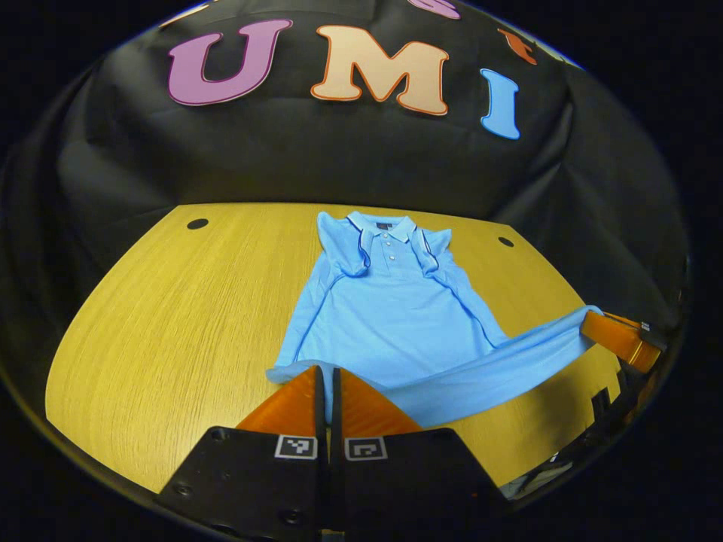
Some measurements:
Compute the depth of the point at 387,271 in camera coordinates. Somewhere near 399 millimetres.
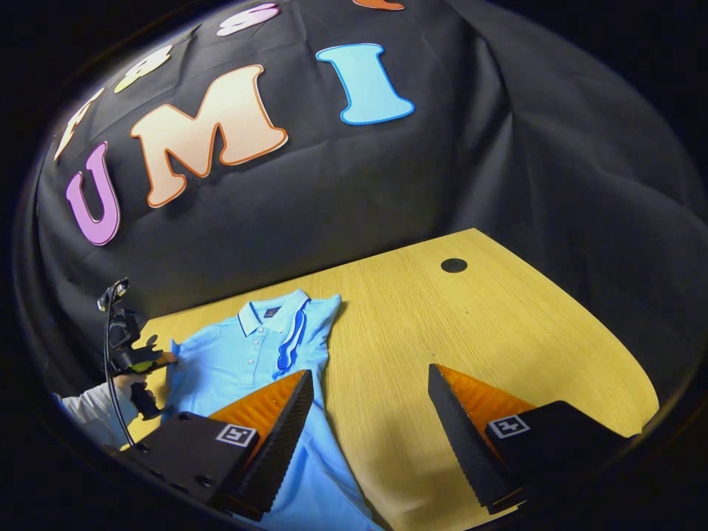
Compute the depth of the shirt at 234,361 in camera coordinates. Somewhere near 344 millimetres.
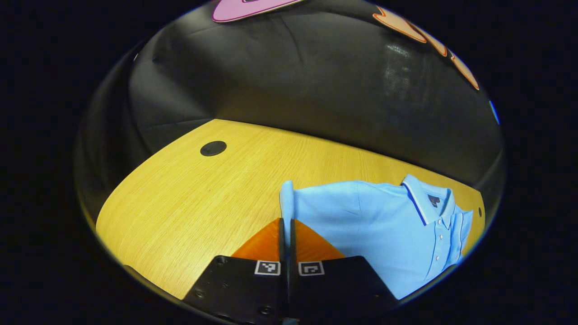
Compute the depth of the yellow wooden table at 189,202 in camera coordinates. Somewhere near 144 millimetres.
